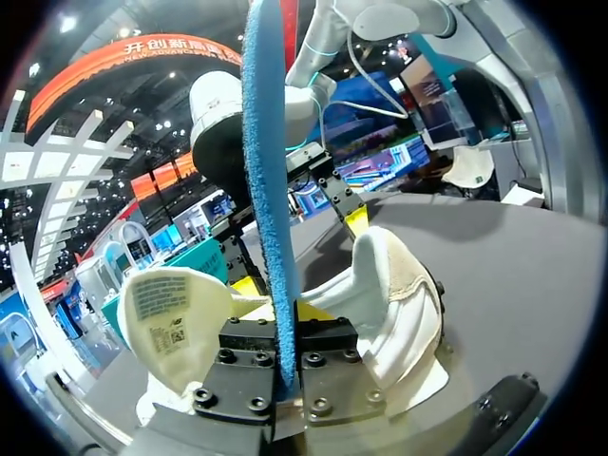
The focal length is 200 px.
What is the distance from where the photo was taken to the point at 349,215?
0.15 metres

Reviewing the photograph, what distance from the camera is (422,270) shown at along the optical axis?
0.09 m

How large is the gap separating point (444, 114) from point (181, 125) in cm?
737.1

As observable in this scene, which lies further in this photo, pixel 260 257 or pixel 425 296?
pixel 260 257

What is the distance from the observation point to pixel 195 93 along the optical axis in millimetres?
234

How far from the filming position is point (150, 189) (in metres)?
5.44

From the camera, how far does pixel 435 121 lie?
3392mm

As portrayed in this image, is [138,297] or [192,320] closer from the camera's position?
[138,297]

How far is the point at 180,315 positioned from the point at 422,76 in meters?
5.90

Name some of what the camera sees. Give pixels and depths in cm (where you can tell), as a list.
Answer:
- insole [267,190]
- shoe [404,295]: 8.3 cm

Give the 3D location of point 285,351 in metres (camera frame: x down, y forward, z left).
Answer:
(0.049, 0.069, 0.005)

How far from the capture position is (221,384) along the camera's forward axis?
48 millimetres

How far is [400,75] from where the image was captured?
12.011ft

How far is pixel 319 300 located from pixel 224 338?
0.08 metres

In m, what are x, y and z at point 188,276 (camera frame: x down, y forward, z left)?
(0.029, 0.104, 0.064)

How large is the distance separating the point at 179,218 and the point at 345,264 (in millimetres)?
6739

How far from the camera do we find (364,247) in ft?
0.37
